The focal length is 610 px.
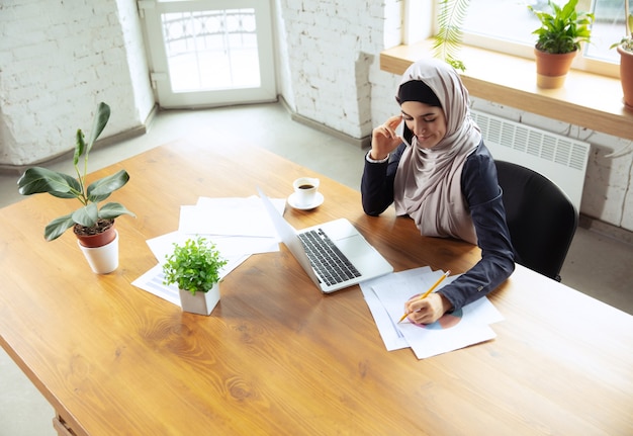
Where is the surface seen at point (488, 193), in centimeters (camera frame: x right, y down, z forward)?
(48, -7, 169)

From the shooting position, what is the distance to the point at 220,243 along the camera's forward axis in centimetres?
187

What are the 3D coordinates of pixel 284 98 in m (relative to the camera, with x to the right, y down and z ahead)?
(-0.24, -0.91, 4.65)

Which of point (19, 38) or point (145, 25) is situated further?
point (145, 25)

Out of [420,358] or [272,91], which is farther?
[272,91]

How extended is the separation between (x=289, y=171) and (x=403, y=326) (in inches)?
34.6

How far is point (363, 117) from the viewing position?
3943 millimetres

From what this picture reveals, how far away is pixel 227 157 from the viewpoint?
91.3 inches

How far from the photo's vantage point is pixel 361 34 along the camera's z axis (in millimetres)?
3594

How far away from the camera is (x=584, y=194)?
3088 mm

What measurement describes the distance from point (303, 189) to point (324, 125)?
7.55 ft

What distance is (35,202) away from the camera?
2.12 meters

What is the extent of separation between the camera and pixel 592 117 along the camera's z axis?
2.64 m

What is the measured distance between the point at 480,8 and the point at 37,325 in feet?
9.30

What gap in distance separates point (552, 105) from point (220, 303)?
1.90 meters

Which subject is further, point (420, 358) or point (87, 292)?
point (87, 292)

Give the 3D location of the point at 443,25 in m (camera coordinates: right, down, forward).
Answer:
(0.68, -1.03, 3.27)

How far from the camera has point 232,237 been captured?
1897 mm

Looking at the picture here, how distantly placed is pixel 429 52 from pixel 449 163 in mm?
1841

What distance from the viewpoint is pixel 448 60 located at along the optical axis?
10.5 ft

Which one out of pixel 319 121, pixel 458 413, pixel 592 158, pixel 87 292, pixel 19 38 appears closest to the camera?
pixel 458 413

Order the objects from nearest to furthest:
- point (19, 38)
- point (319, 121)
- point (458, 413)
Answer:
point (458, 413) → point (19, 38) → point (319, 121)

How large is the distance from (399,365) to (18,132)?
3.21 meters
